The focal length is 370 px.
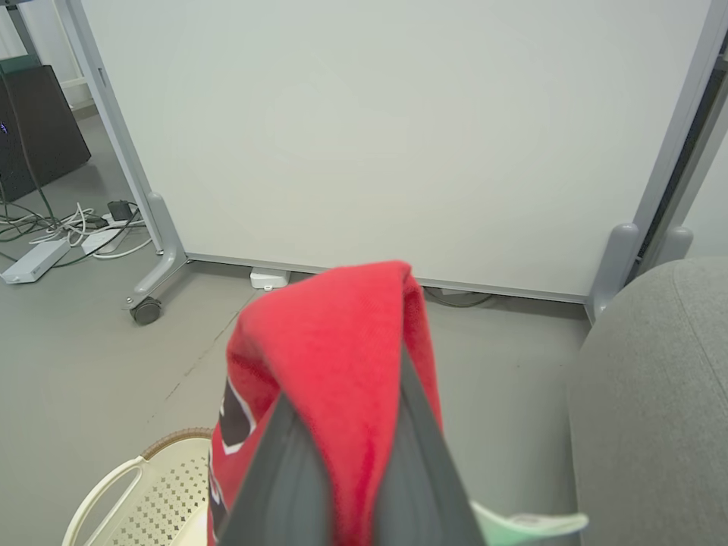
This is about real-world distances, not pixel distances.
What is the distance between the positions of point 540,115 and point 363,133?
27.5 centimetres

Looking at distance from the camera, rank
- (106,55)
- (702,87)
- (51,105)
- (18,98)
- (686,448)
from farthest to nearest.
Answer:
1. (51,105)
2. (18,98)
3. (106,55)
4. (702,87)
5. (686,448)

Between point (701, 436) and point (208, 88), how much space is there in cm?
78.4

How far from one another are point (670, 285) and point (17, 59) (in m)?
2.417

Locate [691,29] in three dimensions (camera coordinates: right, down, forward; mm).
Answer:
(409, -304, 441)

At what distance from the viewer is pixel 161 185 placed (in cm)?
81.1

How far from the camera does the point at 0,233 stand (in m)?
1.267

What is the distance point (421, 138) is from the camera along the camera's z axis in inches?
23.96

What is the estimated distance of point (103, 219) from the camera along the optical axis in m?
1.194

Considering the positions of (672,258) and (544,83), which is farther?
(672,258)

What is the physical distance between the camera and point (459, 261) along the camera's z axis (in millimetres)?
734

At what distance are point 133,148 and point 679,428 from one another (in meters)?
0.986

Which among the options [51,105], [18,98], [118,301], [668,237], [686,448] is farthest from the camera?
[51,105]

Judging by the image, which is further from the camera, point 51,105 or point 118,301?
point 51,105

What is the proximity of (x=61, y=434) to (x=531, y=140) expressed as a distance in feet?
3.039

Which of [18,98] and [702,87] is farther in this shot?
[18,98]

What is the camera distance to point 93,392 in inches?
26.93

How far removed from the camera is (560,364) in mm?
681

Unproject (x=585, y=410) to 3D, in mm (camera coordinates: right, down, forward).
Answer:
(248, 154, 414)

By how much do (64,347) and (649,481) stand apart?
101.1 cm

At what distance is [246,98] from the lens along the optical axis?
64.3 cm

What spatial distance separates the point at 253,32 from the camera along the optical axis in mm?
574

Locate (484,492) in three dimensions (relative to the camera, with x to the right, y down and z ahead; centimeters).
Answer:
(16.8, 30.6, 51.4)
